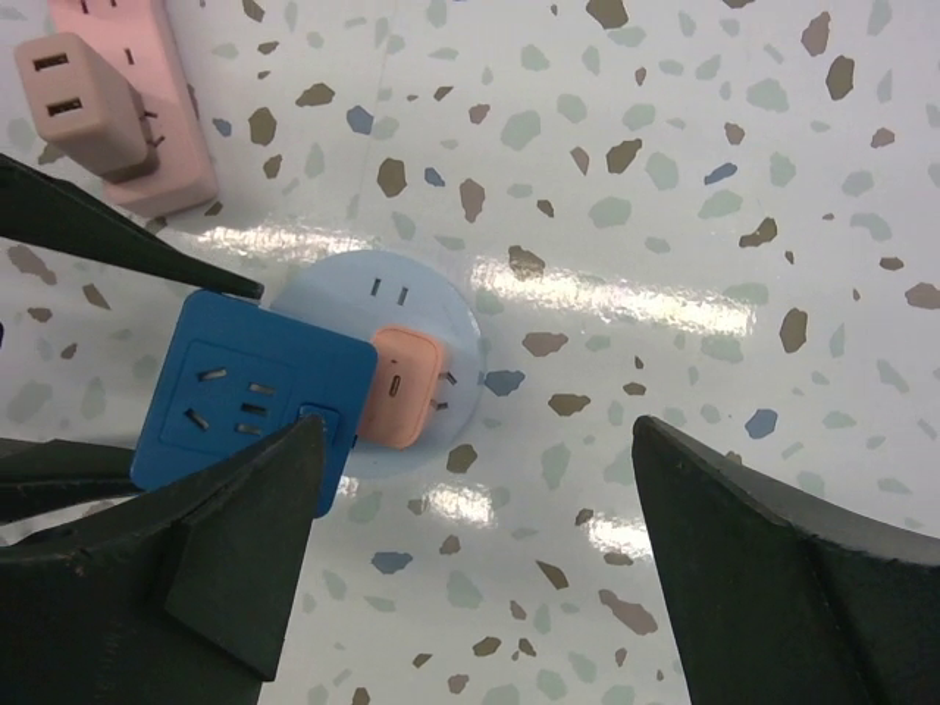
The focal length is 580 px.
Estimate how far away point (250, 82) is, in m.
0.286
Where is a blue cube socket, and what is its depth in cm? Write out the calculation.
Position in the image: (246, 367)
Edge pixels: (157, 383), (351, 445)
Size in pixels = √((351 − 157)² + (445 − 383)²) = 204 px
Actual size ≈ 5.8 cm
Distance from the camera = focal length × actual size ÷ size in pixels = 580 × 5.8 ÷ 204 = 16.5 cm
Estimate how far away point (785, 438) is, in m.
0.266
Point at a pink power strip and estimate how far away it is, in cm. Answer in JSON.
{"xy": [128, 30], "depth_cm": 26.1}
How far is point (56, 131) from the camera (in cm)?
21.3
